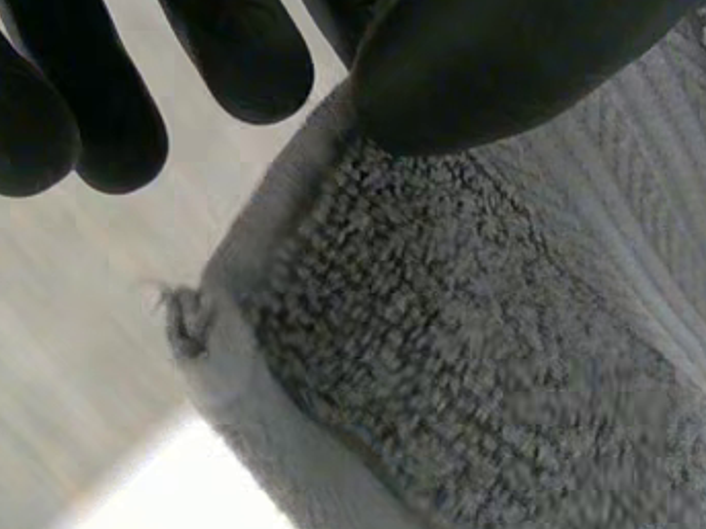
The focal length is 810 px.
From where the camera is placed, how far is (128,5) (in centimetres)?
60.9

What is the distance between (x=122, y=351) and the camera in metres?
0.666

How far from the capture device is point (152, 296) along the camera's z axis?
667mm

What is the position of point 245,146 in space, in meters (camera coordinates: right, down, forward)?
(-0.091, -0.099, 0.670)

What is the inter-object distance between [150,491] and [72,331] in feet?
0.469

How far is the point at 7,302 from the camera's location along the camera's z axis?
0.621 m

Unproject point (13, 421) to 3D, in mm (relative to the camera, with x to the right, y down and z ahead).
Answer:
(-280, 131, 644)

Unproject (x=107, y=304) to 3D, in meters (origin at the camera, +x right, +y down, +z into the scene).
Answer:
(-0.204, 0.034, 0.653)

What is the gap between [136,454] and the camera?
27.13 inches

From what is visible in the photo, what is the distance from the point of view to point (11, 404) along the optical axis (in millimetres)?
640

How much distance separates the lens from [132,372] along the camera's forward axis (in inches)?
26.52

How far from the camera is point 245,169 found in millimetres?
674

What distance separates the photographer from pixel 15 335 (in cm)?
63.0
